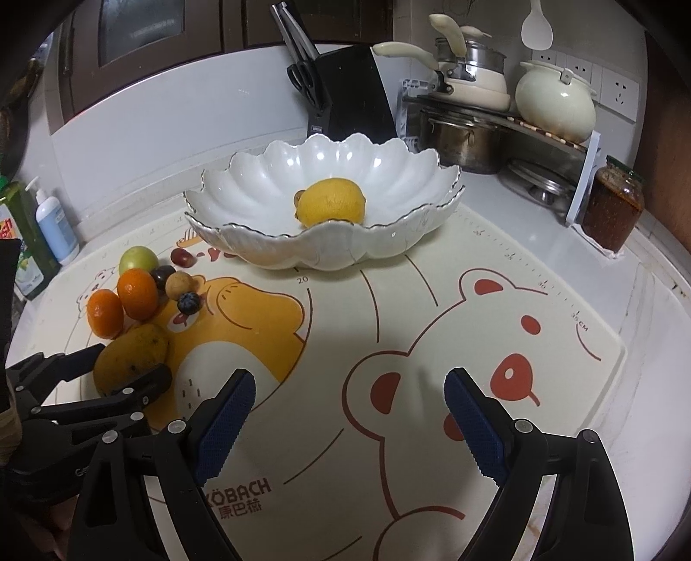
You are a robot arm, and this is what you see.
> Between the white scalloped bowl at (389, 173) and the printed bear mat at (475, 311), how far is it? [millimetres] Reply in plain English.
Approximately 223 millimeters.
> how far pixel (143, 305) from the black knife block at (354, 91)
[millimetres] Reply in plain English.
Best guess: 423 millimeters.
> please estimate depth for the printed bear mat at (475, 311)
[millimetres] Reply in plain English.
I'd say 198 millimeters.
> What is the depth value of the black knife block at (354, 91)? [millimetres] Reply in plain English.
Roughly 341 millimeters from the viewpoint.
